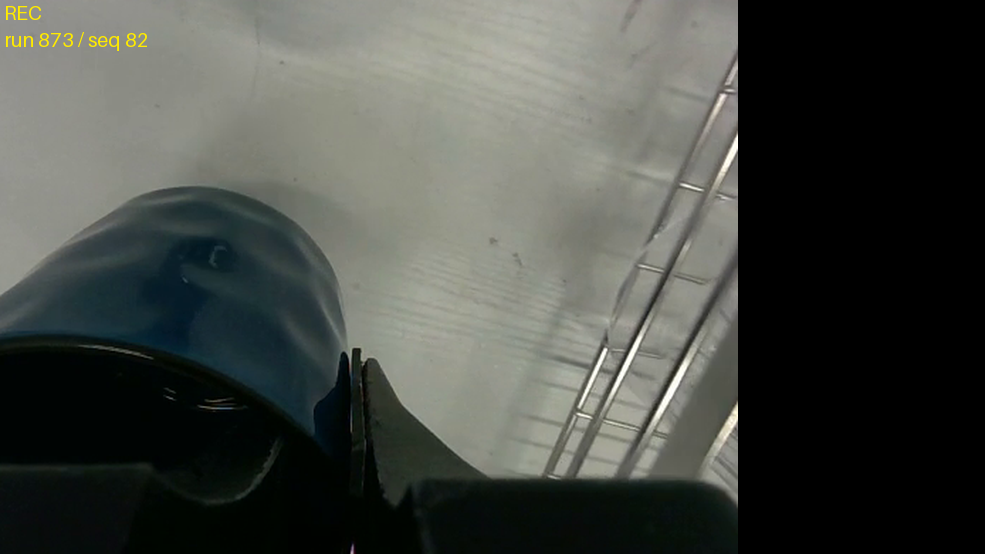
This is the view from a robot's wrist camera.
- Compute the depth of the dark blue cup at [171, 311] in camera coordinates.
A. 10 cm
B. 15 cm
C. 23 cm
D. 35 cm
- A
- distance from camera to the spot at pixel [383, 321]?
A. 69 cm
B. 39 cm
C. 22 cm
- C
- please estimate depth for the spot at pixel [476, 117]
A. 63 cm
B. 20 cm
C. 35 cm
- B
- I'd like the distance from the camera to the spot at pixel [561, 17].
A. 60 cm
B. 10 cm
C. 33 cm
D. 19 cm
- D
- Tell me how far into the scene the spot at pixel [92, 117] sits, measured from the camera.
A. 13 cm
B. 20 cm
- B
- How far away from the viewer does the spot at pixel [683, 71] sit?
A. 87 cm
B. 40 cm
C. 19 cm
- C
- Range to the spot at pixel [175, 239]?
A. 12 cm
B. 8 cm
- A
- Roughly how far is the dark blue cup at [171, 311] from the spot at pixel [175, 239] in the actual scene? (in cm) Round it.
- 3 cm
